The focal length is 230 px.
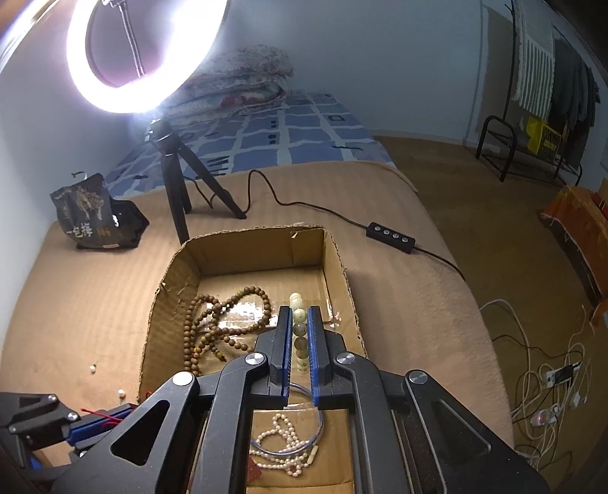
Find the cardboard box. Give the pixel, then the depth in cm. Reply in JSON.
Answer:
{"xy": [243, 249], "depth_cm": 25.8}

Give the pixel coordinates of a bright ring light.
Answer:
(144, 56)

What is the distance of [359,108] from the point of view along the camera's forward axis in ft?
4.26

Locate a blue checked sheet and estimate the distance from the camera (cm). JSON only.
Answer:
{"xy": [296, 133], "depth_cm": 65.9}

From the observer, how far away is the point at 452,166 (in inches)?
45.64

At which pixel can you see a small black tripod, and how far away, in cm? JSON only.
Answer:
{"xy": [178, 190], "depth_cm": 27.1}

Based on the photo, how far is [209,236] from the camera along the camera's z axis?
9.52 inches

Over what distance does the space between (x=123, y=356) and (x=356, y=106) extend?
164.8 centimetres

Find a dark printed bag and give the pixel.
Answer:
(95,217)

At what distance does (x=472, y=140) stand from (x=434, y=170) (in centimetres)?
83.5

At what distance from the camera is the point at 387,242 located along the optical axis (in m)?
0.30

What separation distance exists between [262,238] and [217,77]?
91.0cm

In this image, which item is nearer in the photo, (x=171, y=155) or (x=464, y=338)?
(x=464, y=338)

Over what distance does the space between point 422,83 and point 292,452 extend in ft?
6.05

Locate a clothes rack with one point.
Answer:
(511, 63)

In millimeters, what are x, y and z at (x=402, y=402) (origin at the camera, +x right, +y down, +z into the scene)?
(35, 51, 62)

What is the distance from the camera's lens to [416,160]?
3.934ft

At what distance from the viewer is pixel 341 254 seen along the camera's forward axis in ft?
0.98

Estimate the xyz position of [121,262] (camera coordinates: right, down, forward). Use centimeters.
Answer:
(-30.6, 1.7, 31.7)

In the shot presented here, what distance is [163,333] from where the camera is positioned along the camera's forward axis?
18.6 centimetres

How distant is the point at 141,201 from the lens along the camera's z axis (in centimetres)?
44.2

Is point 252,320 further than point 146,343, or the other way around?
point 252,320

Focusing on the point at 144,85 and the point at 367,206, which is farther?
the point at 367,206
